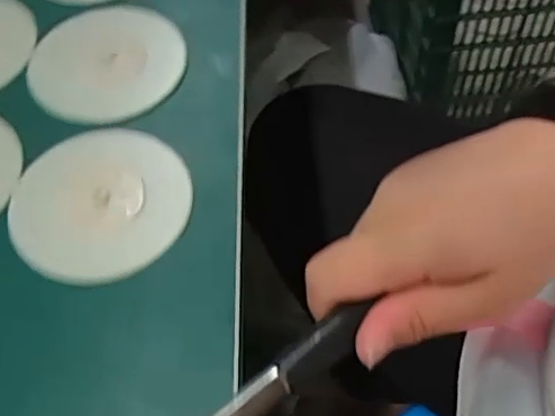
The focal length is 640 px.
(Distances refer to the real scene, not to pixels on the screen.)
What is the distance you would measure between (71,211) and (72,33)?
0.127m

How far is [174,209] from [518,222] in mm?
162

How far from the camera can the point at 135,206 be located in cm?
31.9

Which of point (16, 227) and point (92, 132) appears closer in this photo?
point (16, 227)

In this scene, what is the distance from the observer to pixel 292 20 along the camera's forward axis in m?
1.271

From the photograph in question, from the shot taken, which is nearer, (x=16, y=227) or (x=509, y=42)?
(x=16, y=227)

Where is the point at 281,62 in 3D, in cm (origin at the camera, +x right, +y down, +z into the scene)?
(0.8, -23.6, 107.5)

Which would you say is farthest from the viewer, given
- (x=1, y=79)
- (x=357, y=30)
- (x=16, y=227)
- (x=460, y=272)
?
(x=357, y=30)

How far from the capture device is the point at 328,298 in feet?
0.851

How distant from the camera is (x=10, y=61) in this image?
1.255 feet

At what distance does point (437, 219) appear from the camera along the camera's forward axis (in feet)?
0.817

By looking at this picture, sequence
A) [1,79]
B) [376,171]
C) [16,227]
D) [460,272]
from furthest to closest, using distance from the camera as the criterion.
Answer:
[376,171]
[1,79]
[16,227]
[460,272]

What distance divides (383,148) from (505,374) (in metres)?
0.290

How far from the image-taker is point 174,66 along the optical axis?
378mm

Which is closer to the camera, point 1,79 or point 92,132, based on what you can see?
point 92,132

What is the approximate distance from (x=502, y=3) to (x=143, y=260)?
861 mm

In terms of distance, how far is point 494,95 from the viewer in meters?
1.152

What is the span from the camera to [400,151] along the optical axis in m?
0.594

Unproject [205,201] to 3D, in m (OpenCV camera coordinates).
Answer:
(-0.036, -0.003, 0.327)

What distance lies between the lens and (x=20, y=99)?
14.26 inches

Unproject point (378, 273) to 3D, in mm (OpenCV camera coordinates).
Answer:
(40, 26, 251)

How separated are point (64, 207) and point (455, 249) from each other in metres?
0.185

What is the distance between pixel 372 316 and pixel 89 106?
0.655 ft
